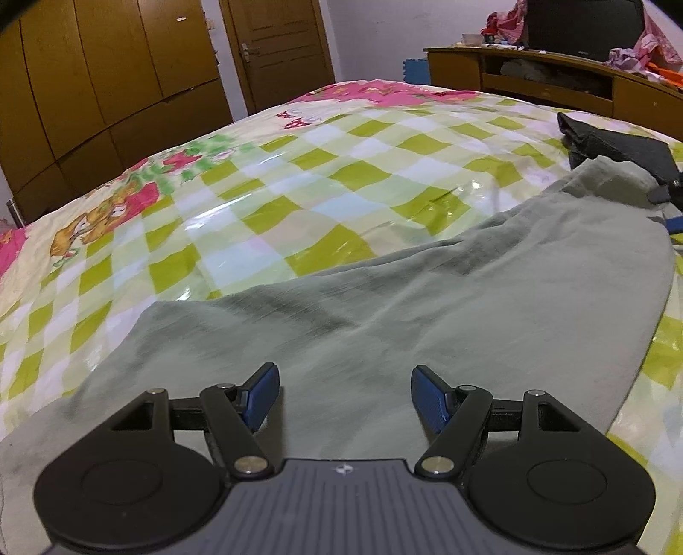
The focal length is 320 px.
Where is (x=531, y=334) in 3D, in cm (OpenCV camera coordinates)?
(10.8, 2.3, 15.9)

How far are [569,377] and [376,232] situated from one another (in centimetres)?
18.0

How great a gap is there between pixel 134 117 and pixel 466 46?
6.470 ft

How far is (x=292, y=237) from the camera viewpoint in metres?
0.268

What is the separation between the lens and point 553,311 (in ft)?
0.544

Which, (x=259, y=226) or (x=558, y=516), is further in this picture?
(x=259, y=226)

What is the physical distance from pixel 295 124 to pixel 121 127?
1.720 metres

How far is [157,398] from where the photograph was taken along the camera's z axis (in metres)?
0.085

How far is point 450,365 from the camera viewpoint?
158mm

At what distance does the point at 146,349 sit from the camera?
0.180 metres

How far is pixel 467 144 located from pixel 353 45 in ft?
9.012

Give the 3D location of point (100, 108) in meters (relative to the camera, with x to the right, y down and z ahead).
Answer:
(-1.534, -1.184, 1.296)

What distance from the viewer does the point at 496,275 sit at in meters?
0.203

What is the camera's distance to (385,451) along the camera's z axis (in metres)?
0.128

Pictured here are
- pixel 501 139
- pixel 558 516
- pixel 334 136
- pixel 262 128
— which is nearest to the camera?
pixel 558 516

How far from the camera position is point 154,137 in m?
1.636

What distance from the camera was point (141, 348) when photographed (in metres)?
0.180

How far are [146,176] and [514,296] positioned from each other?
2.435ft

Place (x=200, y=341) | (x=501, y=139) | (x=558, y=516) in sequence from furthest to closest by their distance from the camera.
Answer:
(x=501, y=139) > (x=200, y=341) > (x=558, y=516)

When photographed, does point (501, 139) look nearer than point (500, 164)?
No

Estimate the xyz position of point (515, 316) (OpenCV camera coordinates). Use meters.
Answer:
(0.105, 0.013, 0.173)

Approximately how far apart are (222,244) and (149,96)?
6.698 ft

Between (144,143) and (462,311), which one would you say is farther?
(144,143)
